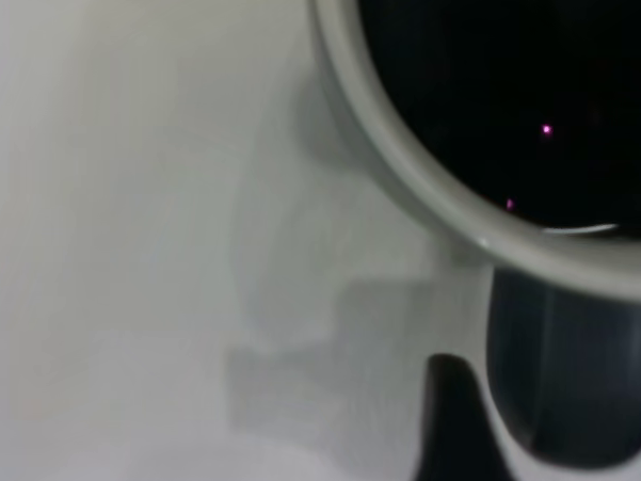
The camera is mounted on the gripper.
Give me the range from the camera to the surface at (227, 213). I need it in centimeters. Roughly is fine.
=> 19 cm
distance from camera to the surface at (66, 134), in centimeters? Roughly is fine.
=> 19 cm
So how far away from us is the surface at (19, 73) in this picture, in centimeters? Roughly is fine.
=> 19 cm
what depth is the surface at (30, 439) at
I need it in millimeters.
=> 209 mm
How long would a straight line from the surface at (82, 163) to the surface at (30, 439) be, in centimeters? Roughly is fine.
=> 9 cm
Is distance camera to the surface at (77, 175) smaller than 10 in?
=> Yes
